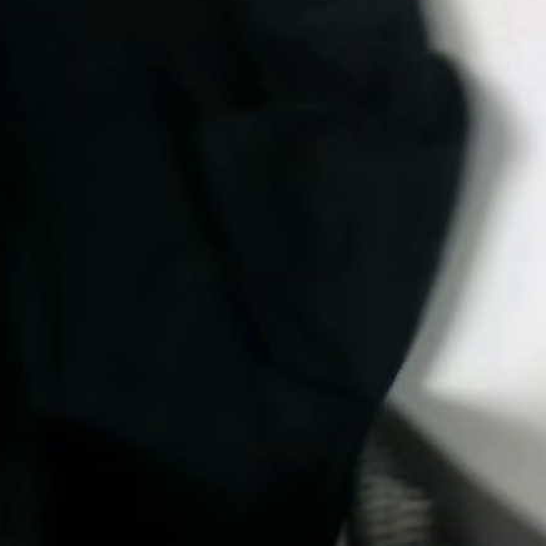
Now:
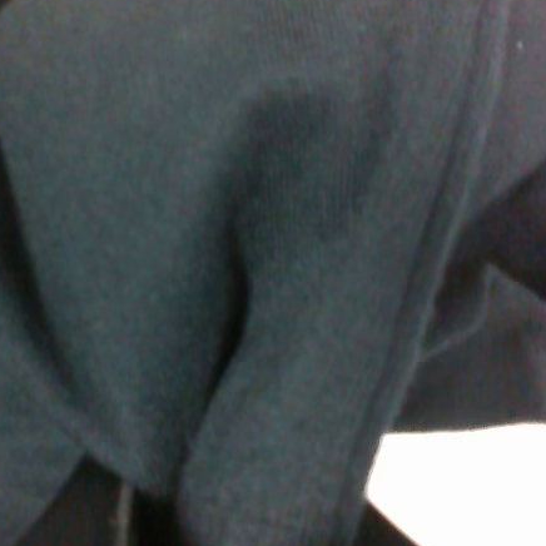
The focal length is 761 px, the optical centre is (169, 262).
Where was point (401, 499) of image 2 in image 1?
out of view
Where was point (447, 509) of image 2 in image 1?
out of view
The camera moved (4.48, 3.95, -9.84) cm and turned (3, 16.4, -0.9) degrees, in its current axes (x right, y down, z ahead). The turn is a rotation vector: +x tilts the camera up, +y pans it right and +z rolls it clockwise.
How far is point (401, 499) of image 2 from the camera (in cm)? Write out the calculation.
Match in image 1: out of view, so can't triangulate
Depth ≈ 26.4 cm
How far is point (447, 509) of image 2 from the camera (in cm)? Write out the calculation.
Match in image 1: out of view, so can't triangulate
Depth ≈ 26.9 cm
